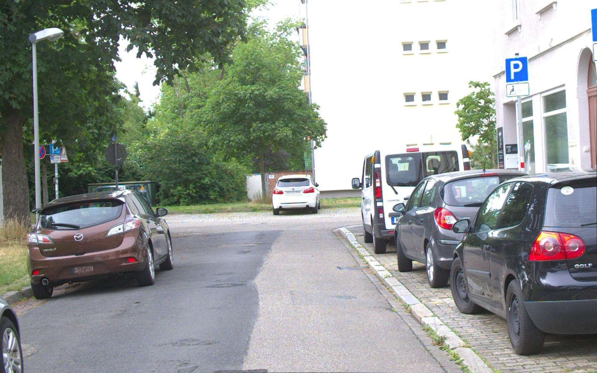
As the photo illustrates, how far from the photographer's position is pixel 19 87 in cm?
2533

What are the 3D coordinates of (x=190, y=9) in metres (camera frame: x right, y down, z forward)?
(-2.47, -4.03, 24.89)

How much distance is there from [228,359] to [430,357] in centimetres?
172

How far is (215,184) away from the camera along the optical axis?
55.6 meters

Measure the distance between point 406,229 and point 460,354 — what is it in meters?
7.19

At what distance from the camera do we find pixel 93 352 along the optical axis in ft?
31.7

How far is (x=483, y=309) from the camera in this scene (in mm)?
10891

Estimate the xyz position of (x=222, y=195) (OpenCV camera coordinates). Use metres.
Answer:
(-3.88, 0.66, 55.42)

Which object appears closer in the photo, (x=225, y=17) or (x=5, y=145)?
(x=225, y=17)

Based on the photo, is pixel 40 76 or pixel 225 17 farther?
pixel 225 17

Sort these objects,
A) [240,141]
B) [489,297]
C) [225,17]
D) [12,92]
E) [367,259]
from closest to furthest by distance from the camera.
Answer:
[489,297], [367,259], [12,92], [225,17], [240,141]

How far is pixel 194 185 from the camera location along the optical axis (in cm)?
5568

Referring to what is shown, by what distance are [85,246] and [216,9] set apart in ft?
41.7

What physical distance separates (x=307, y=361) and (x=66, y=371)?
2052 millimetres

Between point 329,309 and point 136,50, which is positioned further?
point 136,50

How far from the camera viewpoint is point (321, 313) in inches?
461

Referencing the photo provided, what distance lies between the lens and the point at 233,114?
154 ft

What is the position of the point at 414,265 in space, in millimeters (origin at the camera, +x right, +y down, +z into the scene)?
(1784, 1234, 16041)

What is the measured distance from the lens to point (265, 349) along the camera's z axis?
948cm

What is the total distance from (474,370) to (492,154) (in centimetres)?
4897

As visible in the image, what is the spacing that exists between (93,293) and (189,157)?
39.7m

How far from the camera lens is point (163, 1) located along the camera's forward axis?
24.2m

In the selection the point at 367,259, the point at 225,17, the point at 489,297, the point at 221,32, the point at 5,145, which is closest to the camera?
the point at 489,297
